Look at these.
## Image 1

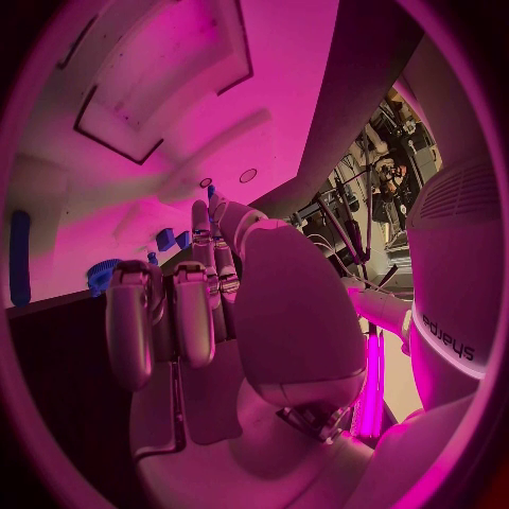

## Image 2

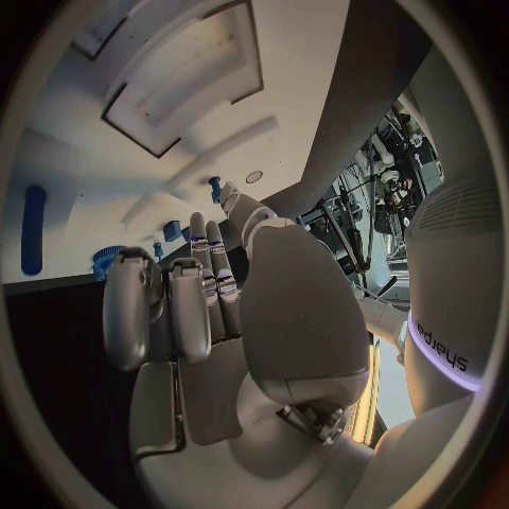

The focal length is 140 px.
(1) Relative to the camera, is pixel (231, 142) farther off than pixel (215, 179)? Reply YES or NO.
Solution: NO
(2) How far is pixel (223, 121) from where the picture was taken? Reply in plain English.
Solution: 0.081m from the camera.
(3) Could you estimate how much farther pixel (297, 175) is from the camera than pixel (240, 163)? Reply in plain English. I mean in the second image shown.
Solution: Depth difference is 0.091m.
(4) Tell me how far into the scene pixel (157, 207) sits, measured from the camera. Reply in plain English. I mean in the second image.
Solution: Roughly 0.127m from the viewpoint.
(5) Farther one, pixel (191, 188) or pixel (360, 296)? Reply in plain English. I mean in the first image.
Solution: The farther one is pixel (360, 296).
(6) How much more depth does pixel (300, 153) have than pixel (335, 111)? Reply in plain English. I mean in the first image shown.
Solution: Looks like 0.060m.
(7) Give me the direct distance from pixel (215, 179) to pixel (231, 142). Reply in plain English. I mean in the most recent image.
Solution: Straight line: 0.036m.
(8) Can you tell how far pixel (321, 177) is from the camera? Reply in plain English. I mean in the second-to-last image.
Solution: Depth: 0.327m.
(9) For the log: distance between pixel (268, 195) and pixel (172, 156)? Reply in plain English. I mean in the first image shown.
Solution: That's roughly 0.209m.
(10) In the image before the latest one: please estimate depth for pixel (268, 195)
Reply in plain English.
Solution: It's 0.267m away.
